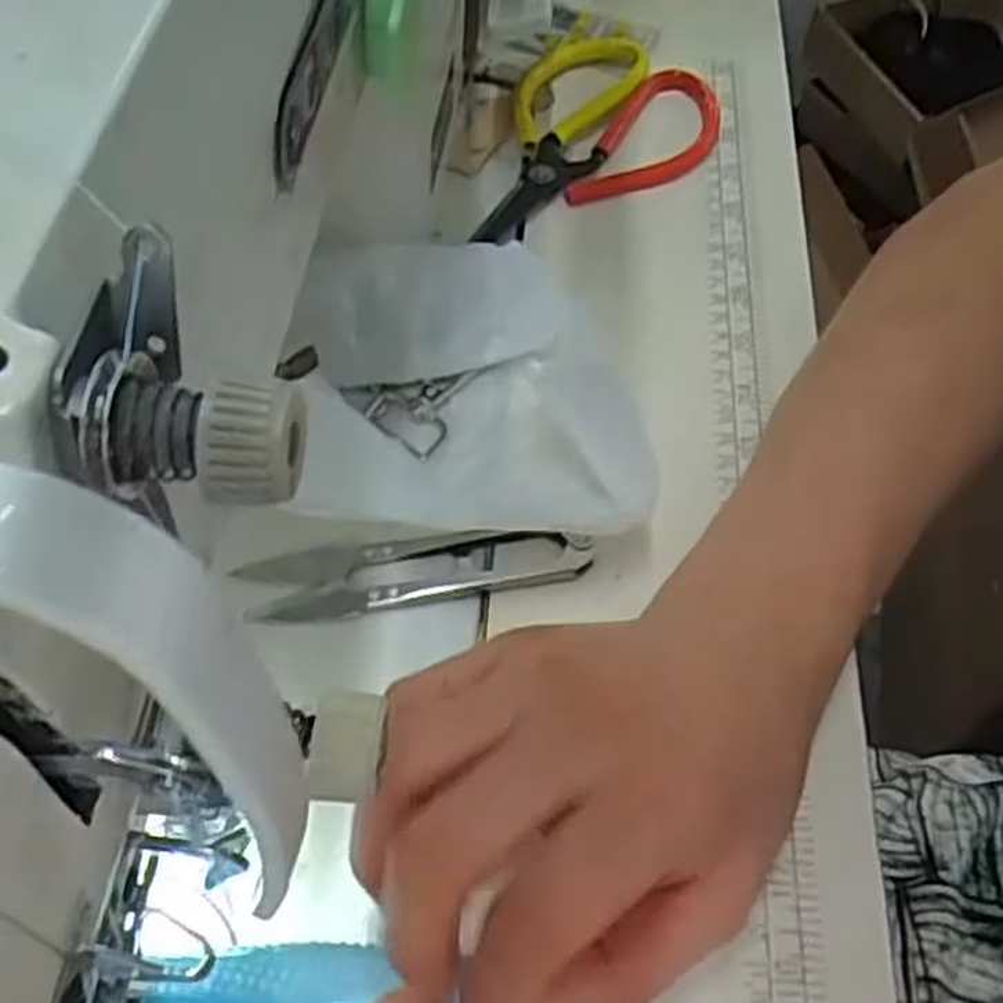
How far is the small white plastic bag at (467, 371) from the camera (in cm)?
36.4
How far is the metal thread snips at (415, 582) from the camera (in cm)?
33.9
